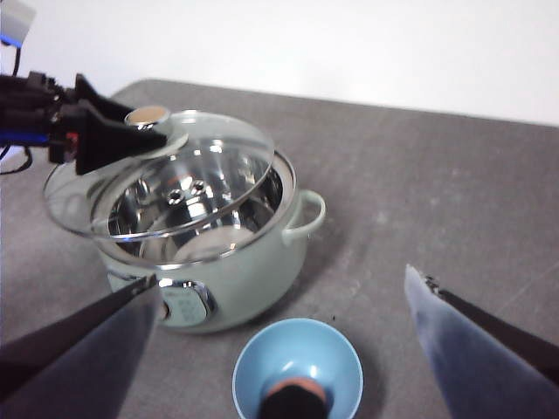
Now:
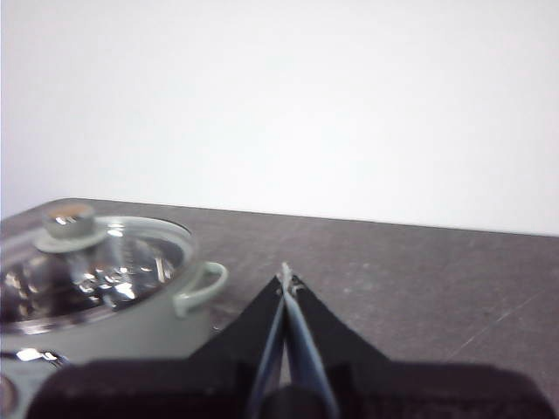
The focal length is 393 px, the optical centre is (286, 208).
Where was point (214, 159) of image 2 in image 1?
[292, 42]
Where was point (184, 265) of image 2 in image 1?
[287, 202]
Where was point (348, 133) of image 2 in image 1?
[451, 13]
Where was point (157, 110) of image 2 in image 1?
out of view
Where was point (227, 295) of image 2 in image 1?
hidden
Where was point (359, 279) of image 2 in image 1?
[447, 189]
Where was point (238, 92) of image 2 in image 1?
out of view
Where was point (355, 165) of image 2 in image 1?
[455, 51]
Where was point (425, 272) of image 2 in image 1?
[520, 183]
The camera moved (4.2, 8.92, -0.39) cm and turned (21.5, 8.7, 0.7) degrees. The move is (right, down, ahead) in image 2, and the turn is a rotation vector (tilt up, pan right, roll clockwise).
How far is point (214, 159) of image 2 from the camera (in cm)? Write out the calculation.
Match in image 1: (292, 42)
Lens distortion: small
With the camera's turn undone = (292, 42) rotated by (-21.5, -8.7, -0.7) degrees = (232, 198)
Disparity in y = 198 - 159 = 39 px
Pixels from centre = 198 - 208 = -10 px
Depth = (focal length * move down - pixels from centre * move ahead) / disparity = (393 * 8.92 - (-10) * (-0.39)) / 39 = (3505.56 - 3.9) / 39 = 3501.66 / 39 = 89.8 cm
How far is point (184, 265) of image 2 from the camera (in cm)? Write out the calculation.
Match in image 1: (287, 202)
Lens distortion: small
With the camera's turn undone = (287, 202) rotated by (-21.5, -8.7, -0.7) degrees = (225, 357)
Disparity in y = 357 - 265 = 92 px
Pixels from centre = 357 - 208 = 149 px
Depth = (focal length * move down - pixels from centre * move ahead) / disparity = (393 * 8.92 - 149 * (-0.39)) / 92 = (3505.56 - (-58.11)) / 92 = 3563.67 / 92 = 38.7 cm
